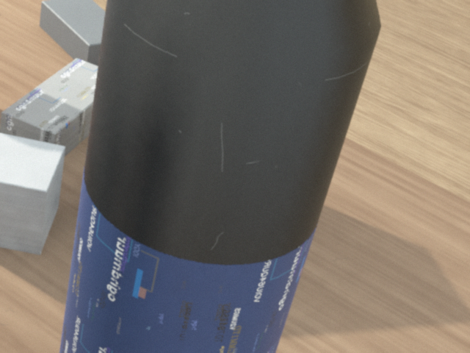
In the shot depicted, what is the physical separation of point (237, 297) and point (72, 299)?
72 millimetres

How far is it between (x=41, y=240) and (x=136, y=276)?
214 mm

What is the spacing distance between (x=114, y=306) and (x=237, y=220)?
0.062 metres

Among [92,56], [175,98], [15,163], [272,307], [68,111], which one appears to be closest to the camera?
[175,98]

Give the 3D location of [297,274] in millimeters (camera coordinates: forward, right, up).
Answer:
(331, 23, -36)

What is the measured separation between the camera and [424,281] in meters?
0.568

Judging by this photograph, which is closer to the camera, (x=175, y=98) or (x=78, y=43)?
(x=175, y=98)

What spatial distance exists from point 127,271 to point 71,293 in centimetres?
4.7

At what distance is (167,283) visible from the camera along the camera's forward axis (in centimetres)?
30.4

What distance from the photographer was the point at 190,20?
0.836ft

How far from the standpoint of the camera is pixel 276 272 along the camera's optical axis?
313 mm

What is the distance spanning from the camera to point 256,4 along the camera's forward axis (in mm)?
253

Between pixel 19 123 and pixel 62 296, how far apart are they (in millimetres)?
136

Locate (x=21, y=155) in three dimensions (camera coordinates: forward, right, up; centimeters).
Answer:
(51.0, -12.0, 1.2)

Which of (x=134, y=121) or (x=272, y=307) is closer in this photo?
(x=134, y=121)

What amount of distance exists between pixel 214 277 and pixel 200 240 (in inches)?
0.66

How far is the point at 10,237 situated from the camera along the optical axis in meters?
0.509

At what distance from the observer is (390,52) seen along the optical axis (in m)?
2.902

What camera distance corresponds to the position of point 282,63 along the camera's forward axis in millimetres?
257

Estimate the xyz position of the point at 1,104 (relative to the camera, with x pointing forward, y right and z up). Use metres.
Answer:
(0.632, -0.163, 0.050)

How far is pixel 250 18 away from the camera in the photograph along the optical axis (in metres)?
0.253

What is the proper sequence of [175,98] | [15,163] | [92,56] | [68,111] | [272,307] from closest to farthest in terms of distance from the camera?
[175,98]
[272,307]
[15,163]
[68,111]
[92,56]
